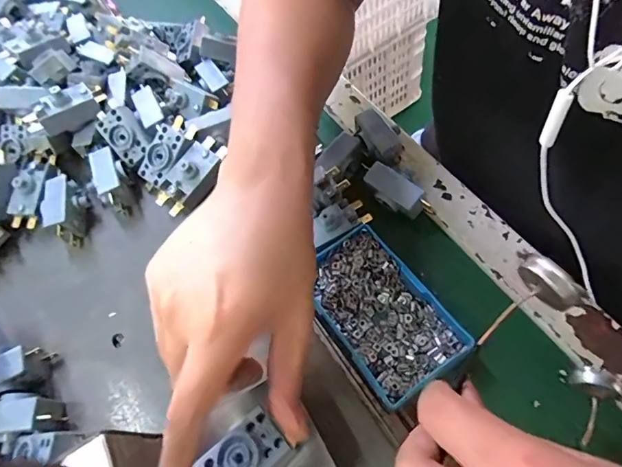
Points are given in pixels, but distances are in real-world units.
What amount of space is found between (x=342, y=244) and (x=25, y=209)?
26.0 cm

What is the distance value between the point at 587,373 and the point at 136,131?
350mm

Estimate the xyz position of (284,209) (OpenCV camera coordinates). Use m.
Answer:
(-0.013, -0.012, 0.216)

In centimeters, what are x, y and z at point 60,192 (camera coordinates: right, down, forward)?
(-19.8, -3.2, 33.6)

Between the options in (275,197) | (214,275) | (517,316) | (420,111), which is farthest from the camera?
(420,111)

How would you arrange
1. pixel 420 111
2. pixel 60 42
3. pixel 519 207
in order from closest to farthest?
pixel 519 207
pixel 60 42
pixel 420 111

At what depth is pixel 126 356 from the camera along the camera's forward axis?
0.992ft

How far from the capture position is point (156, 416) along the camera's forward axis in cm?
27.6

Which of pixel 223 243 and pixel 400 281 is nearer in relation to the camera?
pixel 223 243

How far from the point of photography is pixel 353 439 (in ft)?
0.847

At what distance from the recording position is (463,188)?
0.351m

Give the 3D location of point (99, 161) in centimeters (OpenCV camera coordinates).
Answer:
(-17.1, -5.8, 34.6)

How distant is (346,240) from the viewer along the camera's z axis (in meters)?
0.325

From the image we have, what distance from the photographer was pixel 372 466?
9.81 inches

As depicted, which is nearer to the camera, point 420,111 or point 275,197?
point 275,197

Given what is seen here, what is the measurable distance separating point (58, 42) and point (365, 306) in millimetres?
375

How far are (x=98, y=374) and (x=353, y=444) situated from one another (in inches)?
7.13

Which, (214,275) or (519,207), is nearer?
(214,275)

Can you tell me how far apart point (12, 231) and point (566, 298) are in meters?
0.396

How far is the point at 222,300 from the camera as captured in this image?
18.6 cm

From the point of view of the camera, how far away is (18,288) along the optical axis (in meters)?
0.340

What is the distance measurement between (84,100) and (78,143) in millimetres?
36

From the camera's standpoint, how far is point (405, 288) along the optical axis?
31.2cm
